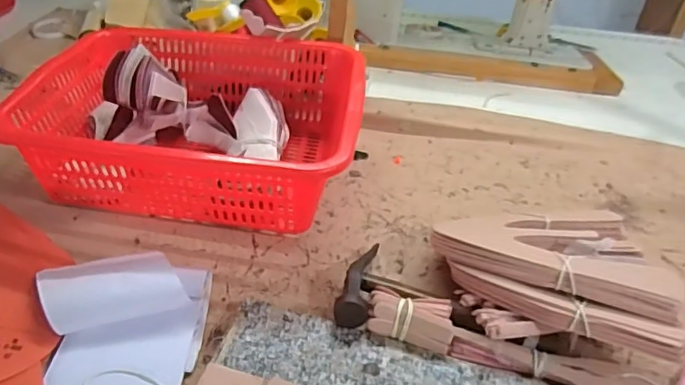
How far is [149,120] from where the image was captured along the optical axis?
0.687 metres

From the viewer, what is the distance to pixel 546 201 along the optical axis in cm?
77.7

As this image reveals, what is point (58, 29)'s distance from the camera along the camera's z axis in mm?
969

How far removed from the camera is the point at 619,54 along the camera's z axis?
1128 millimetres

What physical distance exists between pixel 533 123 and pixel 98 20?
0.740 meters

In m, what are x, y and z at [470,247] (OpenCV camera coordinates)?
(0.130, 0.057, 0.590)

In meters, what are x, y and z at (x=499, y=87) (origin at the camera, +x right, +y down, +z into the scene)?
(0.271, -0.185, 0.994)

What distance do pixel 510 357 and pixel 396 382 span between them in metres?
0.121

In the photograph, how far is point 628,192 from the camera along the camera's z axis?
808 mm

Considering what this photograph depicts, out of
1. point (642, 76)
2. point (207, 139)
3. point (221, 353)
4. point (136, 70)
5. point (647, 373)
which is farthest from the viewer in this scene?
point (642, 76)

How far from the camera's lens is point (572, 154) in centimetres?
85.5

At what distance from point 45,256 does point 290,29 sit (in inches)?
18.11

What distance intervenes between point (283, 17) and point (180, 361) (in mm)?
605

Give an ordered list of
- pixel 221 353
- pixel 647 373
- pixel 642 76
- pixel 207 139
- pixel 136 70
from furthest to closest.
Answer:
1. pixel 642 76
2. pixel 207 139
3. pixel 136 70
4. pixel 647 373
5. pixel 221 353

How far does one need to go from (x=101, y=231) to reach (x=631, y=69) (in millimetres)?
972

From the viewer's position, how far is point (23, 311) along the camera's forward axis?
522 millimetres

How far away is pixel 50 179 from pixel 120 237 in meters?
0.107

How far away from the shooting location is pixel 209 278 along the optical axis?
0.597 meters

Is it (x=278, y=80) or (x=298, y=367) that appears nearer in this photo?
(x=298, y=367)

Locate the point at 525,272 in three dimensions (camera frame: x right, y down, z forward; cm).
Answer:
(17.9, 7.9, 56.6)

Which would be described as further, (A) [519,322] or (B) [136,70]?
(B) [136,70]

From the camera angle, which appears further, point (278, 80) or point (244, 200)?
point (278, 80)

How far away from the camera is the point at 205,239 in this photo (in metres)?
0.655
